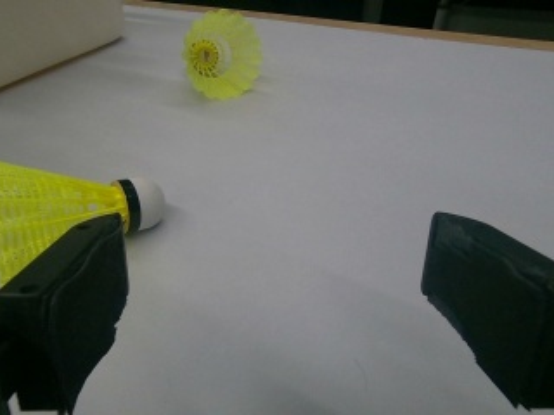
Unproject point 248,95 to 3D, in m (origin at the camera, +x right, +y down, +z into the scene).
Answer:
(-0.024, -0.091, 0.306)

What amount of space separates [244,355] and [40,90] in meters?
0.312

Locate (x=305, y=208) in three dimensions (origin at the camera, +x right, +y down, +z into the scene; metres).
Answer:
(0.015, 0.000, 0.203)

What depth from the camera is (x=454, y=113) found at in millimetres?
283

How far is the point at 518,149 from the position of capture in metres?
0.249

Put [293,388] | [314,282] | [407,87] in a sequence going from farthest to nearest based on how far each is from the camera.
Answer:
[407,87], [314,282], [293,388]

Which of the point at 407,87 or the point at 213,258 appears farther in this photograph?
the point at 407,87

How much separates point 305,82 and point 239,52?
0.206 feet

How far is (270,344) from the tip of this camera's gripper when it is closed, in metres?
0.055

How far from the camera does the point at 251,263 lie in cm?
17.3

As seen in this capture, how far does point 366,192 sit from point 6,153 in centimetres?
24.0

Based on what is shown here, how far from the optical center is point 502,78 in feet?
1.081

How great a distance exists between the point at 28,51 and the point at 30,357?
0.365 meters

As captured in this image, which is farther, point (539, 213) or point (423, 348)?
point (539, 213)

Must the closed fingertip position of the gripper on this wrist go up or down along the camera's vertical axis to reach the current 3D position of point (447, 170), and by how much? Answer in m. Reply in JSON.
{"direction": "up", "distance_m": 0.028}

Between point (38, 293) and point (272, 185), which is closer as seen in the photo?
point (38, 293)

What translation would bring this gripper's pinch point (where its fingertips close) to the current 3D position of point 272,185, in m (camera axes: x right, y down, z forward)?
(-0.001, -0.019, 0.105)

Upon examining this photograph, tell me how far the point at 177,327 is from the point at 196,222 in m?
0.061

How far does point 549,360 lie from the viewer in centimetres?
6.8

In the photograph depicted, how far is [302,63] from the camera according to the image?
1.175 ft

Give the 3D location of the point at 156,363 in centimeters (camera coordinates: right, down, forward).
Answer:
(-4.5, 5.8, 13.6)

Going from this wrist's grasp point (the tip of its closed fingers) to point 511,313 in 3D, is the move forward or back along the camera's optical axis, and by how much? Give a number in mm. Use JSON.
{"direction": "back", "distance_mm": 40}

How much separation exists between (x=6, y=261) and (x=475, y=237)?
0.453 ft

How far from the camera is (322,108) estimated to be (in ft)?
0.950

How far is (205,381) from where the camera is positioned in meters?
0.132

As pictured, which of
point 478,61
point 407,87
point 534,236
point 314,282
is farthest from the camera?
point 478,61

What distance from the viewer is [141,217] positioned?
0.173m
